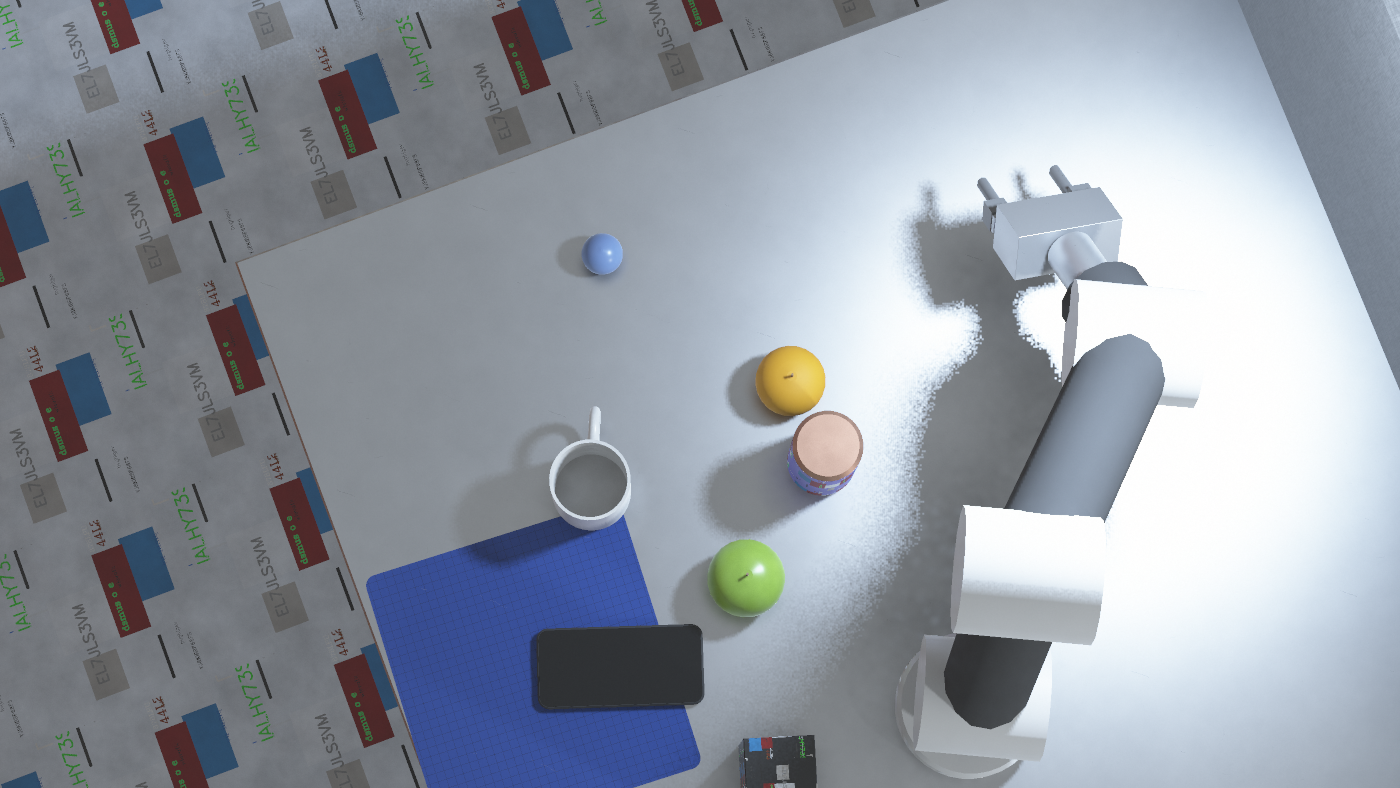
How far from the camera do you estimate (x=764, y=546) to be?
10.201ft

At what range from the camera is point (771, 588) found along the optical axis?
10.150ft

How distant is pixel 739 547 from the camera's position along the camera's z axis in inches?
122.07

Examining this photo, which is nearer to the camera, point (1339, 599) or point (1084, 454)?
point (1084, 454)

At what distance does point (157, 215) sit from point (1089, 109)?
128.9 cm

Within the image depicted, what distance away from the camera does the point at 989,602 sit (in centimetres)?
265.8

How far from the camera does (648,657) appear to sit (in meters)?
3.133

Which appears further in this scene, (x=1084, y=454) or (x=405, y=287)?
(x=405, y=287)

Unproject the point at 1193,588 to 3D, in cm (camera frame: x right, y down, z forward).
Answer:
(47.2, 18.6, 315.9)

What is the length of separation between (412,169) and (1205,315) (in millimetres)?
1394

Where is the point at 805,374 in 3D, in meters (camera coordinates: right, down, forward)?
(0.100, -0.018, 3.123)

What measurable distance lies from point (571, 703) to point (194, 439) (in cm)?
98.6

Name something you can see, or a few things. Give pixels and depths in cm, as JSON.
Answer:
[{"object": "can", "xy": [825, 452], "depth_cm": 305.0}, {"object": "ball", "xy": [602, 253], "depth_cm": 315.7}]

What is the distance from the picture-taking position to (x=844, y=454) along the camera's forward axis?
3.050 m

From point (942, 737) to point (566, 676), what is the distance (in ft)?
1.265

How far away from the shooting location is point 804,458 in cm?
304.8

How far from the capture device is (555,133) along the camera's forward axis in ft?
13.166
